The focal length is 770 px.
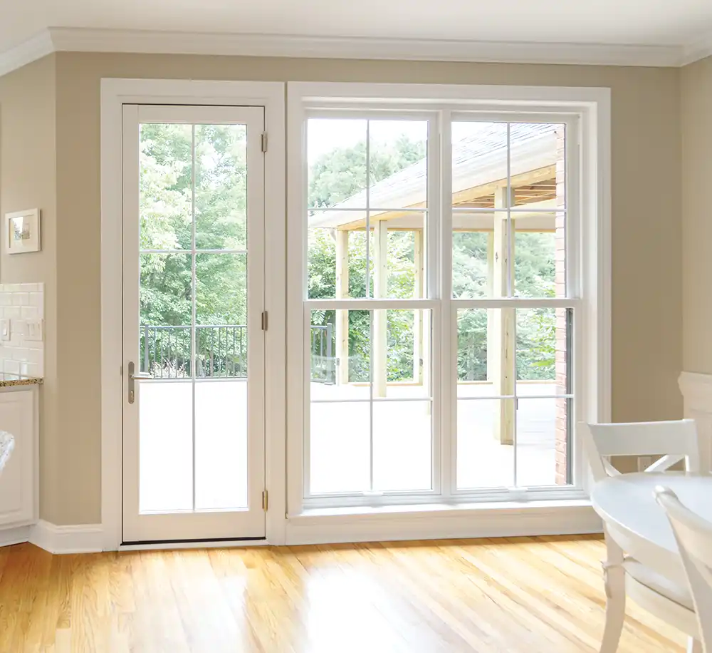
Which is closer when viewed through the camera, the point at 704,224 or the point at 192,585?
the point at 192,585

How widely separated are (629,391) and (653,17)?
1.94 m

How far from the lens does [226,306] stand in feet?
13.3

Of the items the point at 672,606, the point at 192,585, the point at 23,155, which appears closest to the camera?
the point at 672,606

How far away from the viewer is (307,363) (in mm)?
4137

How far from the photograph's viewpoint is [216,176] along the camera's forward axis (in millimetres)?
4055

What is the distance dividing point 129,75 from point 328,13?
1.09 meters

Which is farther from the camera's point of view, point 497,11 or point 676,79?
point 676,79

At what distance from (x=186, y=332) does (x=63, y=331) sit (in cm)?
62

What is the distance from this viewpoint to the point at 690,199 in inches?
167

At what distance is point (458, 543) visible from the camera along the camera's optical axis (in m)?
4.11

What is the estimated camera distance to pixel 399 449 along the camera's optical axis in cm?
425

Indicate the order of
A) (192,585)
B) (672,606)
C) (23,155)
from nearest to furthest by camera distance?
1. (672,606)
2. (192,585)
3. (23,155)

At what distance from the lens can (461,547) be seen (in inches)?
159

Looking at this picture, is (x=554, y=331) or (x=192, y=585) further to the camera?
(x=554, y=331)

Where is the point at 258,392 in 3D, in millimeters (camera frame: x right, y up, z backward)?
(-513, -348, -4059)

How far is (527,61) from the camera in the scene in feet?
13.6

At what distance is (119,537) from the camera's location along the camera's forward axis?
398 cm

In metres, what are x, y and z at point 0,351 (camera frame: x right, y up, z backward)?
(-2.00, -0.14, -4.32)

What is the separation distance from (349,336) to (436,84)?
1.43m

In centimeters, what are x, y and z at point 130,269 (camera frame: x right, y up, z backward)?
(-117, 30, -398)

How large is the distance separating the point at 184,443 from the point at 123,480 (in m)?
0.36

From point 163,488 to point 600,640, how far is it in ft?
7.46
